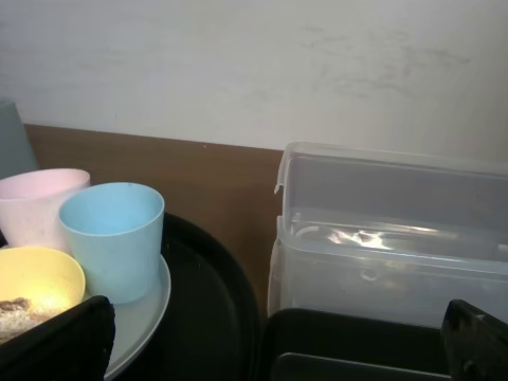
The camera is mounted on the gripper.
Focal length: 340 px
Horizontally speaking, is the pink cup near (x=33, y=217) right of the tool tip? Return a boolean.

False

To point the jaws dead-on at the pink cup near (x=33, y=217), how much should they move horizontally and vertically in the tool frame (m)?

0.189m to the left, then 0.058m down.

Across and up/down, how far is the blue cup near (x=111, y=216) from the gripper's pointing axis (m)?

0.144m to the left, then 0.073m down.

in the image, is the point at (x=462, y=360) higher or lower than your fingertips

Lower.

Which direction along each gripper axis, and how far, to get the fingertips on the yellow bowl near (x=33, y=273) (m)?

0.194m to the left, then 0.102m down, then 0.145m forward.

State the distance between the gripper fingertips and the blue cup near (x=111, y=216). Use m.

0.247m.

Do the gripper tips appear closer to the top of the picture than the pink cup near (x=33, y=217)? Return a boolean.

False.

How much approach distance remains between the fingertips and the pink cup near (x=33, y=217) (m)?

0.157m.

